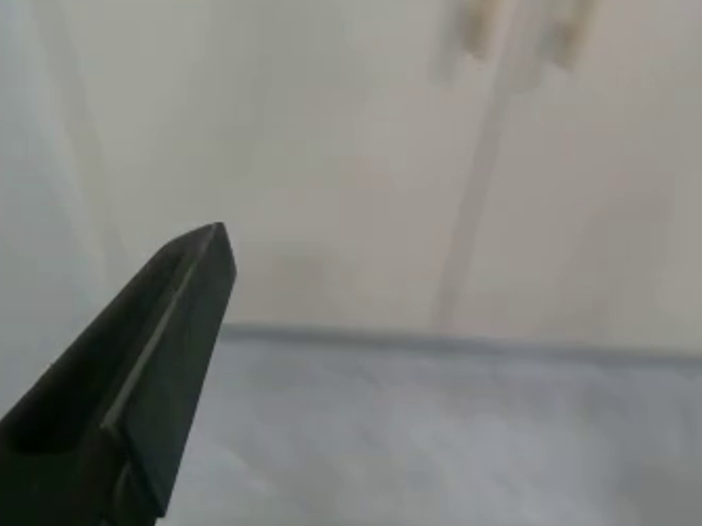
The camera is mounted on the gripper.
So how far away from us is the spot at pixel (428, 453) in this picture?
88.4 cm
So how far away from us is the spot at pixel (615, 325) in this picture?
75.1 cm
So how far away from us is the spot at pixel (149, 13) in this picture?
53.0 cm
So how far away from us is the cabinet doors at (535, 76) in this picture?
53.9 cm
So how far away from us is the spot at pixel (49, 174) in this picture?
61.3 cm
